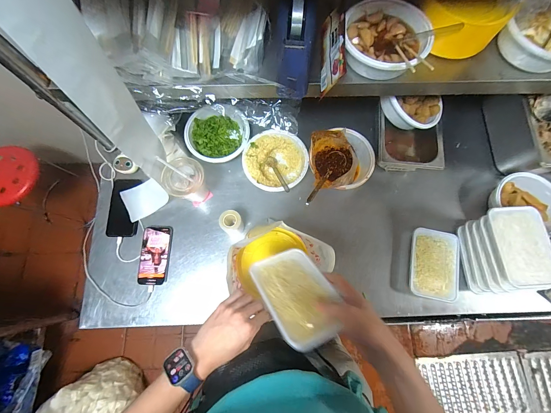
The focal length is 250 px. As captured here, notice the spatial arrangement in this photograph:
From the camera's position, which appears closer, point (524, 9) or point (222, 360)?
point (222, 360)

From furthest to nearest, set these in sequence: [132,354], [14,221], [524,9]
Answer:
[14,221], [132,354], [524,9]

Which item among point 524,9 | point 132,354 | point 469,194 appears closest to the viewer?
point 524,9

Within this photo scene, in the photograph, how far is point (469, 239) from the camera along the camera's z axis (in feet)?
1.994

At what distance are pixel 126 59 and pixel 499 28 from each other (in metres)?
0.685

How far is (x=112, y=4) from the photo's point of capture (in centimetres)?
45.0

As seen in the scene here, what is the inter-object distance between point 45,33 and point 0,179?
1.197m

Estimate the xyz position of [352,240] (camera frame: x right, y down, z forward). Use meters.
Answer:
(0.202, 0.091, 0.665)

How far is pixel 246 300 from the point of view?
0.434 meters

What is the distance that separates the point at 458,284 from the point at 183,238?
0.702 m

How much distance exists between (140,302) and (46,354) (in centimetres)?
91.2

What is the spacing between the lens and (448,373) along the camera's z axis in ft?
4.267

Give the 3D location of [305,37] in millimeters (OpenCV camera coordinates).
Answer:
(54, -304, 452)

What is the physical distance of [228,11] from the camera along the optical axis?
0.524 metres

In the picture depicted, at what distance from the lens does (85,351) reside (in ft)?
4.279

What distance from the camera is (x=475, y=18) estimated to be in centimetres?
47.4

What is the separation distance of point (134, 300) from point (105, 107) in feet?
1.471

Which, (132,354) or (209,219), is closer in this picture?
(209,219)

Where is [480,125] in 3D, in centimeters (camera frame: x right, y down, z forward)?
(58.8, -23.2, 72.1)

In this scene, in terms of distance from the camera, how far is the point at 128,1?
45.5 cm

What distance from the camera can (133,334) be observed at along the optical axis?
1.268 meters

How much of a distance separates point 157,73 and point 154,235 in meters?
0.377

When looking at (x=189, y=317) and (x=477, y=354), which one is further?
(x=477, y=354)
